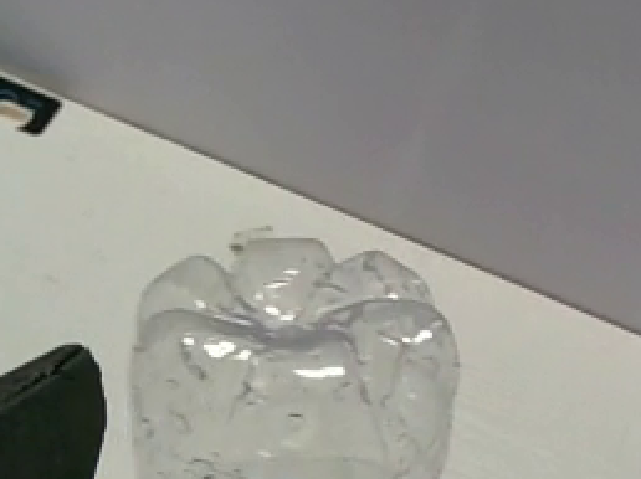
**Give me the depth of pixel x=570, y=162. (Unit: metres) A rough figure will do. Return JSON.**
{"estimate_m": 0.56}

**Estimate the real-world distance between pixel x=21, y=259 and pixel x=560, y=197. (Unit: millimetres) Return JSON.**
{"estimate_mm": 322}

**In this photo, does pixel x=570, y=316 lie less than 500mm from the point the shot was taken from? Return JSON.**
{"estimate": false}

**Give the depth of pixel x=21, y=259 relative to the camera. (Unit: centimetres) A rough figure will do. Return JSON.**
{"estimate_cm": 59}

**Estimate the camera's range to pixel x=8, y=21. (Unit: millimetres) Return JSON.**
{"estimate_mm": 626}

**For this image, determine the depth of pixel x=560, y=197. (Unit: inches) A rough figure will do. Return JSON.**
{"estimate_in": 23}

